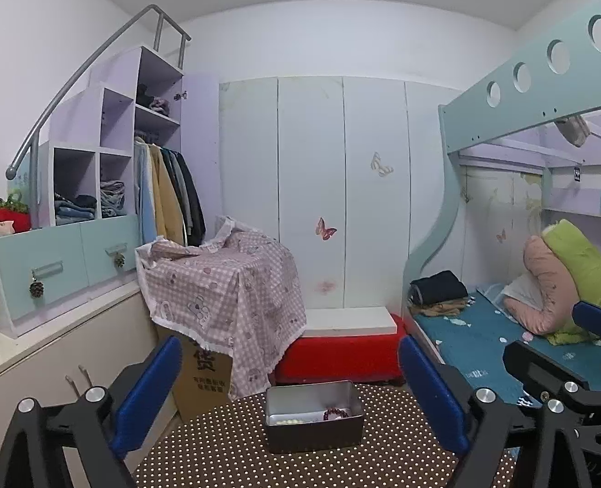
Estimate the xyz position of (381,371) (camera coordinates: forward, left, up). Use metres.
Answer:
(1.443, -0.463, -0.712)

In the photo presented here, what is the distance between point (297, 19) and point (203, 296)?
6.107ft

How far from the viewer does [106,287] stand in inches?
36.67

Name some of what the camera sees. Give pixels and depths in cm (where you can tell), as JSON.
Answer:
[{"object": "grey metal box", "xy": [313, 428], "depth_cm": 33.8}, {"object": "pink checked cloth", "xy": [227, 291], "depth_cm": 97.7}, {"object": "dark red bead bracelet", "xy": [337, 411]}, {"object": "pale bead string", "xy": [287, 420]}, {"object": "red bench", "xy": [337, 355], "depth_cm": 143.9}]

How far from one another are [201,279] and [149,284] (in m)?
0.253

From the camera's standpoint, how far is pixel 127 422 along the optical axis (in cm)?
6.1

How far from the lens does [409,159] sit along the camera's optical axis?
5.275 feet

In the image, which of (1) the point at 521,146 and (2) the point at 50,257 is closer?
(2) the point at 50,257

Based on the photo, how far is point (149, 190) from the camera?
45.81 inches

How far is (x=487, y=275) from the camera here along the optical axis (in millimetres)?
1656

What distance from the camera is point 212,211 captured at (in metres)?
1.658

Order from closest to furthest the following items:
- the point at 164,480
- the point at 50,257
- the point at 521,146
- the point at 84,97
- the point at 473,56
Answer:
the point at 164,480 < the point at 50,257 < the point at 84,97 < the point at 521,146 < the point at 473,56

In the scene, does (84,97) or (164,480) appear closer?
(164,480)

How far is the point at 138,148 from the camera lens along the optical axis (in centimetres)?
115.2

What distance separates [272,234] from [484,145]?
152.0 cm

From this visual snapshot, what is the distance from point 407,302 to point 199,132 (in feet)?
5.467

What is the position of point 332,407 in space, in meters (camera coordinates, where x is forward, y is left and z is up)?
(0.439, -0.058, -0.287)

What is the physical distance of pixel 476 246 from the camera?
1639mm
